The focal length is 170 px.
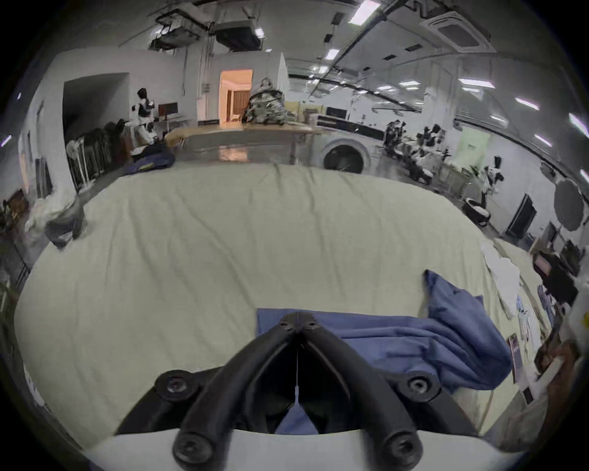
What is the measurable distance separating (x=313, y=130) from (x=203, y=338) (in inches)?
45.80

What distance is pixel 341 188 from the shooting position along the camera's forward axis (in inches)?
25.34

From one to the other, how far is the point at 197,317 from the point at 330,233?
1.086 feet

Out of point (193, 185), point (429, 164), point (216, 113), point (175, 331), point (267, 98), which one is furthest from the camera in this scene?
point (216, 113)

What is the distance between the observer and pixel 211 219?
39.1 cm

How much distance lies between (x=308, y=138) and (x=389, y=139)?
6285 mm

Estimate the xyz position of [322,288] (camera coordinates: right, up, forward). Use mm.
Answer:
(48, -91, 293)

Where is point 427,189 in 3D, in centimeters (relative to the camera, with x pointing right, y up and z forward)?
(310.8, 109.8, 321.8)

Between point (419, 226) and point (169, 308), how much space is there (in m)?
0.710

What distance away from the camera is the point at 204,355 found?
176 mm

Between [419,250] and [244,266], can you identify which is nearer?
[244,266]

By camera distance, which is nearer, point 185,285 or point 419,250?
point 185,285

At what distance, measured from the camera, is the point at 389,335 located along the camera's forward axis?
227 millimetres

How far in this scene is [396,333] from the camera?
8.95 inches

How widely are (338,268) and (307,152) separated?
119.7 centimetres

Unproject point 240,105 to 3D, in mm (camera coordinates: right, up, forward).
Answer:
(-1909, 4559, 4826)

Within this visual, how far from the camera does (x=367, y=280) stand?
31.9 centimetres

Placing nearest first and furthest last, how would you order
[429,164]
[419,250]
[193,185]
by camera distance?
[419,250] < [193,185] < [429,164]

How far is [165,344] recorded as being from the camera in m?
0.169

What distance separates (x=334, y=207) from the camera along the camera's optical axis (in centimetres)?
51.8

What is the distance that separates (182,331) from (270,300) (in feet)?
0.468

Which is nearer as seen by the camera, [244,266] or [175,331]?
[175,331]

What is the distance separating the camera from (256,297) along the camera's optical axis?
260 mm
